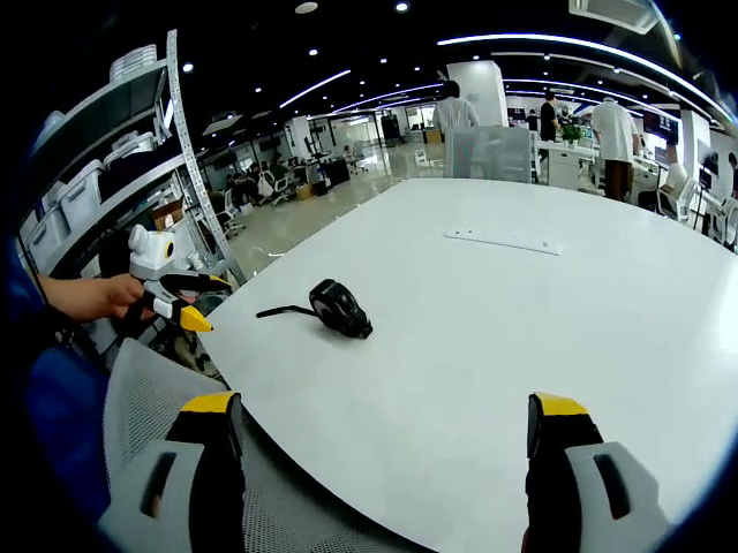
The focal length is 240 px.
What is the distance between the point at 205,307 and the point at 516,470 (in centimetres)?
157.6

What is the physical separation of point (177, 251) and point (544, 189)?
5.712ft

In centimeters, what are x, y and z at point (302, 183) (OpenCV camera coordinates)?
(-167.0, -216.7, 486.7)

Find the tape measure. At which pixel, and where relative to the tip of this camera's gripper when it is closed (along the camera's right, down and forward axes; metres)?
[340, 308], offset (-0.063, -0.023, 0.245)

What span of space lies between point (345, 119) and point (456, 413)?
6765 mm

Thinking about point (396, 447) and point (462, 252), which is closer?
point (396, 447)

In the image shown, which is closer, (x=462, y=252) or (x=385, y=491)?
(x=385, y=491)

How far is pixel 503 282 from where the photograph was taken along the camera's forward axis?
1.371 feet

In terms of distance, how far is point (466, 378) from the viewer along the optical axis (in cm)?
28.9

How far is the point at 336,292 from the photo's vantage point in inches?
14.77

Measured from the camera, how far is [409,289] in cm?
46.3

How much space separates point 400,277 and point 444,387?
0.866 ft

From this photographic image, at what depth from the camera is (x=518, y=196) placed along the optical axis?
0.759 meters

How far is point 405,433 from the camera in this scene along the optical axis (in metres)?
0.246

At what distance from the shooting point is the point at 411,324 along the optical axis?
0.390 metres

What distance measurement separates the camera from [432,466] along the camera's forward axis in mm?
206

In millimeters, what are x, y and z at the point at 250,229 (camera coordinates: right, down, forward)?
(-2357, -974, 3992)

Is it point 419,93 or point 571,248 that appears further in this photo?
point 419,93
